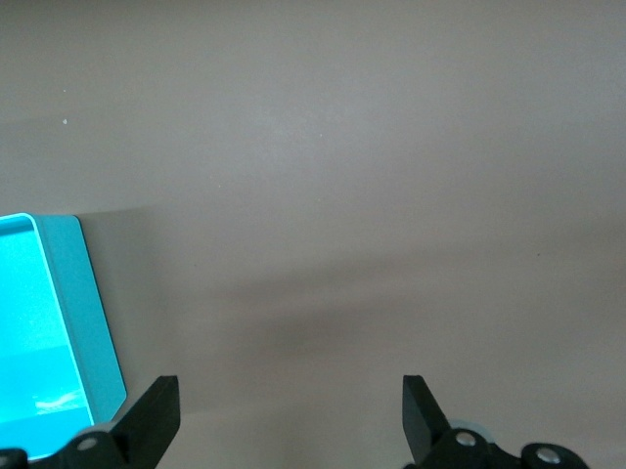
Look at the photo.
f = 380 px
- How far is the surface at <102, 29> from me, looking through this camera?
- around 52.3cm
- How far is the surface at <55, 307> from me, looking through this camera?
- around 57.7cm
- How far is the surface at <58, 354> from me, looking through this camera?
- around 58.9cm
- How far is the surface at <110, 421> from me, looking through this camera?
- around 54.9cm
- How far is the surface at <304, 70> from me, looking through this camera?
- around 53.3cm
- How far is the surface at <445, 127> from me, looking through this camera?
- around 54.6cm
